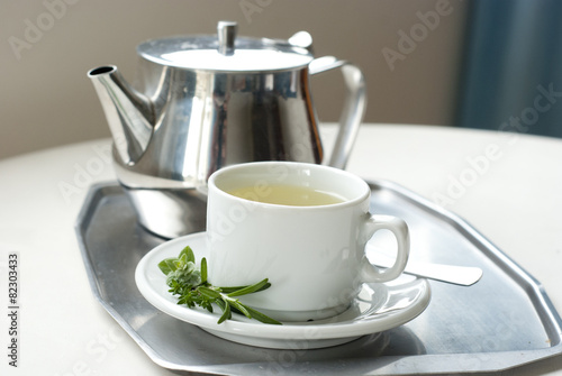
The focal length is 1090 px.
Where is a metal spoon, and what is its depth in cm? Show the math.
Position in the image: (440, 272)
Edges: (373, 263), (481, 276)
Span in pixels = sqrt((481 - 373)^2 + (276 - 263)^2) = 109 px
Physical span: about 5.8 cm
Distance = focal length * physical span / span in pixels = 1090 * 5.8 / 109 = 58.0 cm
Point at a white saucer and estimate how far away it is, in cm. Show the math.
Position in the image: (292, 333)
Edges: (137, 286), (416, 315)
Span in pixels = sqrt((416 - 137)^2 + (315 - 286)^2) = 281 px
Physical span: about 13.4 cm
Distance = focal length * physical span / span in pixels = 1090 * 13.4 / 281 = 52.0 cm
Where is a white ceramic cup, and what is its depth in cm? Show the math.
Position in the image: (297, 240)
Edges: (207, 218), (405, 265)
Span in pixels = sqrt((405 - 207)^2 + (265 - 218)^2) = 204 px
Physical span: about 9.8 cm
Distance = focal length * physical span / span in pixels = 1090 * 9.8 / 204 = 52.4 cm
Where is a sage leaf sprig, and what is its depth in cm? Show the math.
Position in the image: (205, 291)
Edges: (159, 264), (280, 322)
Span in pixels = sqrt((280 - 159)^2 + (322 - 264)^2) = 134 px
Physical span: about 6.6 cm
Distance = focal length * physical span / span in pixels = 1090 * 6.6 / 134 = 53.7 cm
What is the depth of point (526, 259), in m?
0.647
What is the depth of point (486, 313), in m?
0.569
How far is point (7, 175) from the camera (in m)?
0.763
